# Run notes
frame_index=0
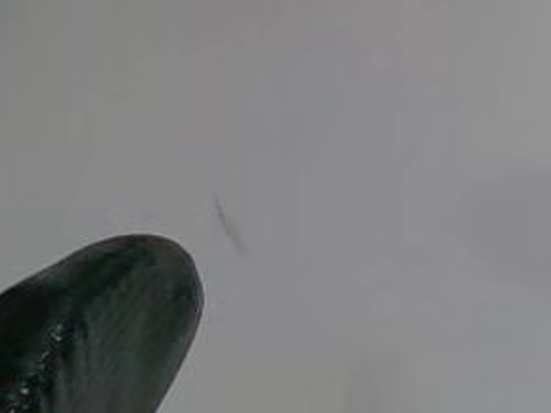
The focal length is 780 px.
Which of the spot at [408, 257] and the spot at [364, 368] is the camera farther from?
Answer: That's the spot at [408, 257].
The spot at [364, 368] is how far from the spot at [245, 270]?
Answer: That's roughly 5.3 cm.
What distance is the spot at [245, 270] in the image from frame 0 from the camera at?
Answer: Estimated at 23.5 cm.
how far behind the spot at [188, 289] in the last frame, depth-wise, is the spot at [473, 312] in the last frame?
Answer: The spot at [473, 312] in the last frame sits 10.7 cm further back.
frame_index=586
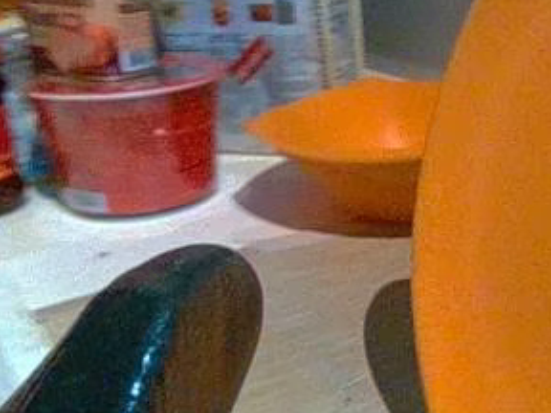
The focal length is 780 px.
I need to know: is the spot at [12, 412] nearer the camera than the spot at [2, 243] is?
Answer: Yes.
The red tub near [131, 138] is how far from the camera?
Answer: Looks like 49.3 cm.
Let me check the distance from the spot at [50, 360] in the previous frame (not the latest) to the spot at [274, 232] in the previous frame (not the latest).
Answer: I'd say 18.1 cm.
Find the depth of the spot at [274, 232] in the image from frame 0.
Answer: About 25.0 cm from the camera.
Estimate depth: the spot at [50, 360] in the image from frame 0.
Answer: 7.0 cm.
